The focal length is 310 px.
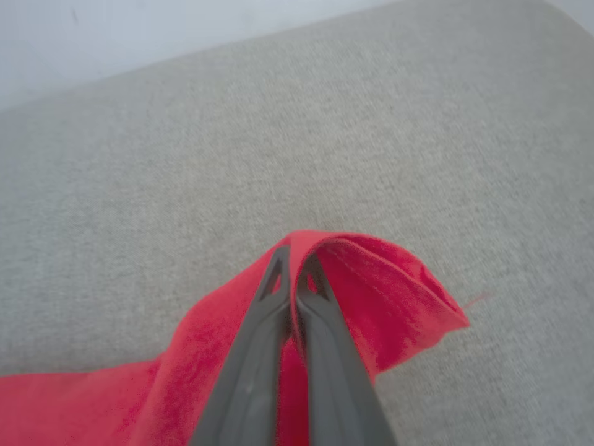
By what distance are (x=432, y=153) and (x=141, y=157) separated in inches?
7.39

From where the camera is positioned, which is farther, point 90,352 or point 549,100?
point 549,100

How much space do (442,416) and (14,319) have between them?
8.67 inches

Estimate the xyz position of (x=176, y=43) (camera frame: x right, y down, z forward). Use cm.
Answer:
(-15.8, -23.6, 41.6)

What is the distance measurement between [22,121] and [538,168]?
1.262 ft

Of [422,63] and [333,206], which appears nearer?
[333,206]

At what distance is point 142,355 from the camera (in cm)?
14.1

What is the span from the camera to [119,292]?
15.9 cm

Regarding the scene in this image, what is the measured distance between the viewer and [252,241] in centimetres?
16.5

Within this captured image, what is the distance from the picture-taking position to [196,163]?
0.650 ft

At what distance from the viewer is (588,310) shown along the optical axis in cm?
13.4

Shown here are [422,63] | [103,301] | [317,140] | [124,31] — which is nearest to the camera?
[103,301]

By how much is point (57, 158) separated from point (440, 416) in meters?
0.28

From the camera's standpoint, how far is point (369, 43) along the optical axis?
0.26 meters

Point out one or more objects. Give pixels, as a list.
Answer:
- red fabric (378, 291)

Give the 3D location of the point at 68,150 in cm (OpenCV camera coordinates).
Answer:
(-16.6, -5.3, 22.4)

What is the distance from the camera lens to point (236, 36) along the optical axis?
1.386 ft

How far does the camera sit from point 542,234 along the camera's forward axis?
0.15 metres
